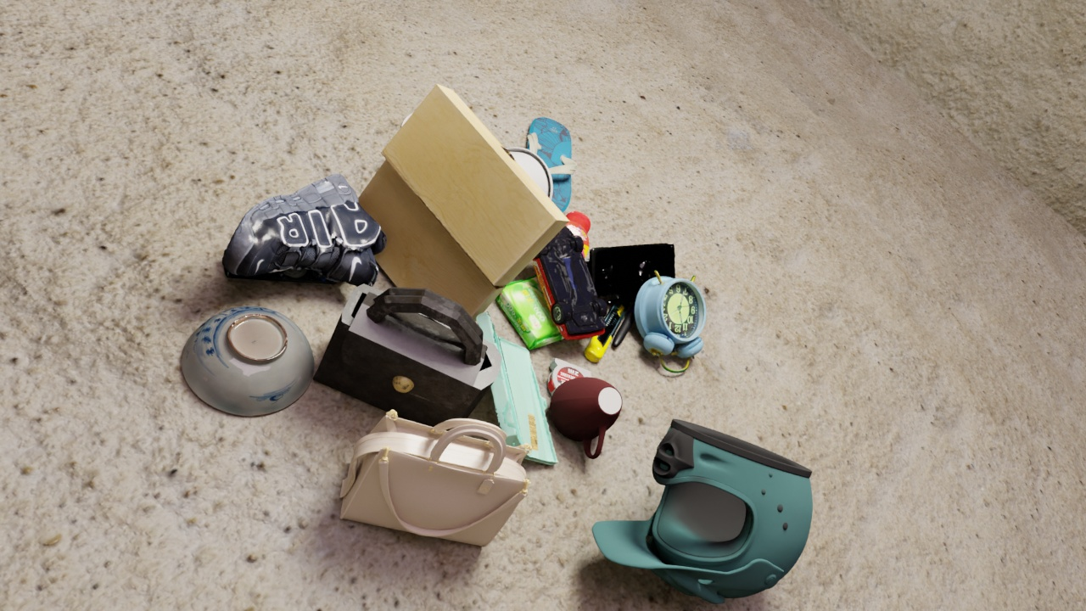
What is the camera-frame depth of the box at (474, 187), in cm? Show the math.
Opposite edges: (384, 146), (516, 277)
True size across the view ≈ 24.9 cm
Size in pixels = √((516 − 384)² + (277 − 146)²) = 186 px
Focal length ≈ 780 px
Distance from the camera = focal length × true size / size in pixels = 780 × 24.9 / 186 = 104.4 cm
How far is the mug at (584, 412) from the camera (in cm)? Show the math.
Opposite edges: (598, 378), (568, 438)
True size across the view ≈ 9.0 cm
Size in pixels = √((598 − 568)² + (438 − 378)²) = 67 px
Distance from the camera = focal length × true size / size in pixels = 780 × 9.0 / 67 = 104.8 cm
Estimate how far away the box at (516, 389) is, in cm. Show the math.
Opposite edges: (481, 313), (552, 465)
True size across the view ≈ 22.2 cm
Size in pixels = √((552 − 481)² + (465 − 313)²) = 168 px
Distance from the camera = focal length × true size / size in pixels = 780 × 22.2 / 168 = 103.1 cm
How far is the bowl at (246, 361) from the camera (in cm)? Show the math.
Opposite edges: (179, 361), (314, 361)
True size across the view ≈ 15.8 cm
Size in pixels = 314 − 179 = 135 px
Distance from the camera = focal length × true size / size in pixels = 780 × 15.8 / 135 = 91.3 cm
